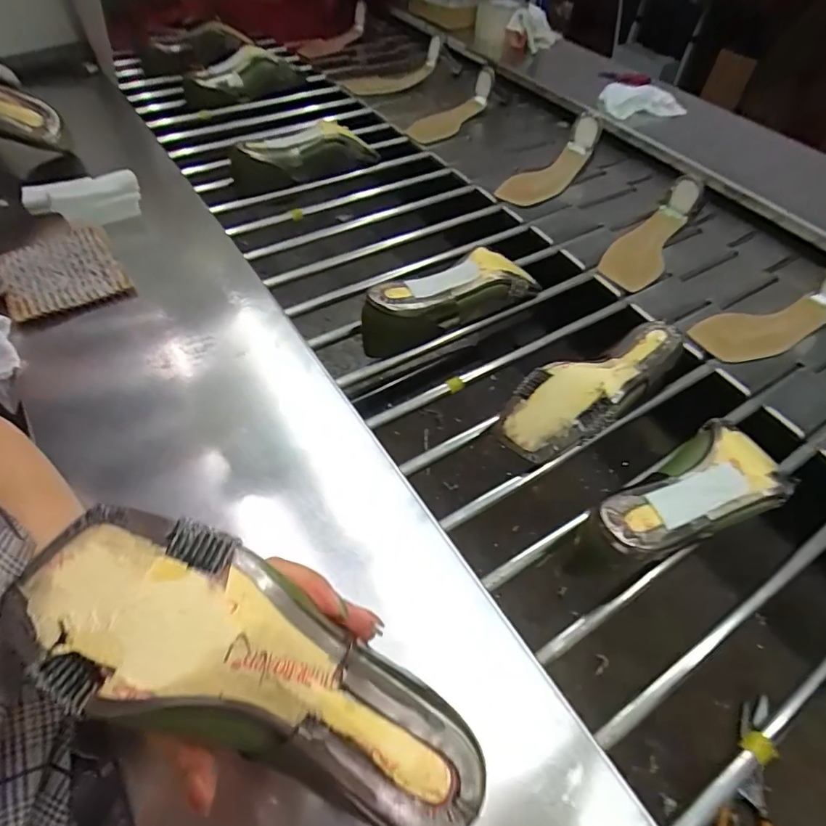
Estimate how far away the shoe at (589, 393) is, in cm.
50.5
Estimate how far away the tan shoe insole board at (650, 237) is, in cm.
70.0
